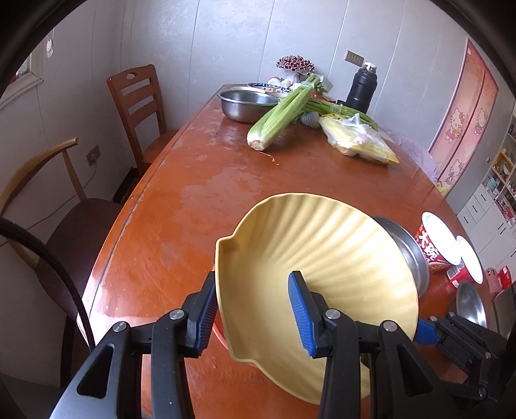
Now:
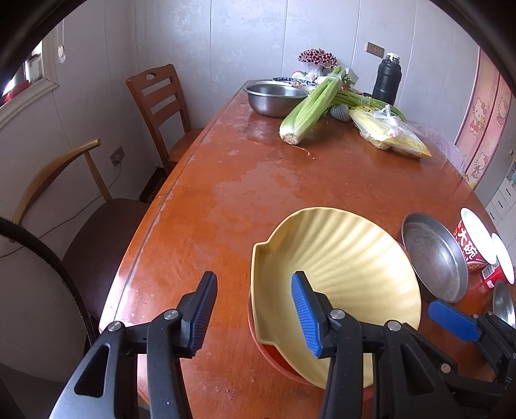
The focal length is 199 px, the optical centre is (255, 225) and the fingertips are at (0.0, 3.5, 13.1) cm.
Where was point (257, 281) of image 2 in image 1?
[222, 278]
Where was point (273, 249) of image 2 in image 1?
[241, 245]
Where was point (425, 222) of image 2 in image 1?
[385, 225]
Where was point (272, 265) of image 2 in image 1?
[241, 263]
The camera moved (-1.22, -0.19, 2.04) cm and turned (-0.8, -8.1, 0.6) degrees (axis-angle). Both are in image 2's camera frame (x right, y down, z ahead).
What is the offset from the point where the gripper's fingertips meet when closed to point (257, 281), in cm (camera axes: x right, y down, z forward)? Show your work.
In image 1: (222, 278)
Lens distortion: small
Without the rotation = (222, 278) rotated by (0.8, 8.1, -0.6) degrees = (251, 275)
Shift in x = 251 - 257 = -6 px, too small to triangulate
Depth by eye ≈ 13.6 cm
Right of the camera ≈ 0.1 cm
Down from the camera ≈ 4.0 cm
Offset = (right, down, depth) - fingertips = (0.1, 4.0, 13.6) - (0.0, 3.5, 13.1) = (0.1, 0.5, 0.5) cm
Between the fingers? yes
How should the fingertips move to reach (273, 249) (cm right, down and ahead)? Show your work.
In image 1: (241, 245)
Lens distortion: small
Without the rotation = (241, 245) rotated by (0.8, 8.1, -0.6) degrees = (269, 242)
Shift in y = 242 - 249 = -7 px, too small to triangulate
Depth by eye ≈ 15.7 cm
Right of the camera = (x - centre x) · depth / focal length = (273 - 255) · 15.7 / 199 = 1.4 cm
Down from the camera = (y - centre y) · depth / focal length = (249 - 225) · 15.7 / 199 = 1.9 cm
Offset = (right, down, depth) - fingertips = (1.4, 1.9, 15.7) - (0.0, 3.5, 13.1) = (1.4, -1.6, 2.6) cm
Between the fingers? no
